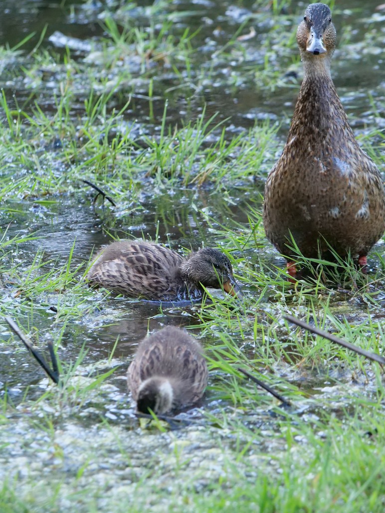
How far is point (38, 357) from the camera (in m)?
7.969
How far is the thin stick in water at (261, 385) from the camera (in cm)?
768.0
